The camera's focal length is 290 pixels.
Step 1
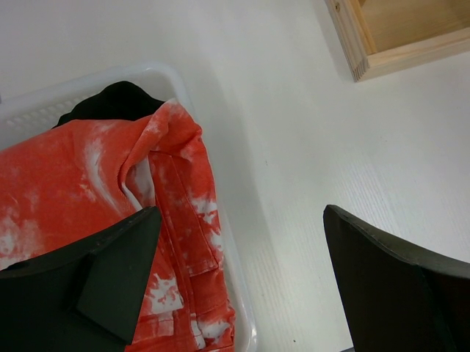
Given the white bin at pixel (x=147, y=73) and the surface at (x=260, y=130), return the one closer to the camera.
The white bin at pixel (x=147, y=73) sits closer.
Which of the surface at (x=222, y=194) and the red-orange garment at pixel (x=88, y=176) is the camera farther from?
My answer is the surface at (x=222, y=194).
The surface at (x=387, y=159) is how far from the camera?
The surface at (x=387, y=159) sits about 0.410 m away.
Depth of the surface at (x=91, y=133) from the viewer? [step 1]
That's 0.245 m.
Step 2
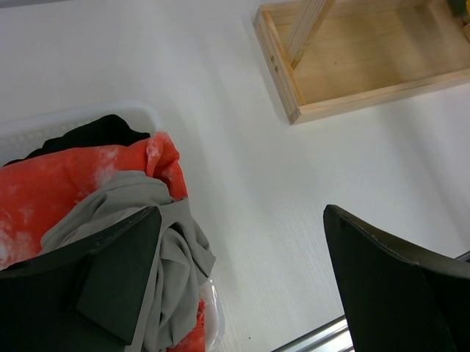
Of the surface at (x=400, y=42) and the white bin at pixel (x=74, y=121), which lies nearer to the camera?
Going with the white bin at pixel (x=74, y=121).
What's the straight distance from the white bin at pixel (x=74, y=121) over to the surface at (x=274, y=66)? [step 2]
I'd say 0.367 m.
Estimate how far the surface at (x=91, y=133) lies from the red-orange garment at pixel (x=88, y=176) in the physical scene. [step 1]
0.038 m
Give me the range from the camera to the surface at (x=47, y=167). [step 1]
It's 0.272 m away.
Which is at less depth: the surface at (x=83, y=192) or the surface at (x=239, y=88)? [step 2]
That would be the surface at (x=83, y=192).
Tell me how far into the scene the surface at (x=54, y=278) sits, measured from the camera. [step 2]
Looks like 0.068 m.
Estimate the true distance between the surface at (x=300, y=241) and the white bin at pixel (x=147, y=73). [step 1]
Somewhere around 0.291 m.
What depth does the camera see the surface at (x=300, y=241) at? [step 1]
It's about 0.398 m away.
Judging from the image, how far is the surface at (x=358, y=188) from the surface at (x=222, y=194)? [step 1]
Best guess: 0.193 m.
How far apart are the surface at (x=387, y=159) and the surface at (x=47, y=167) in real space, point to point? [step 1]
That's roughly 0.422 m.
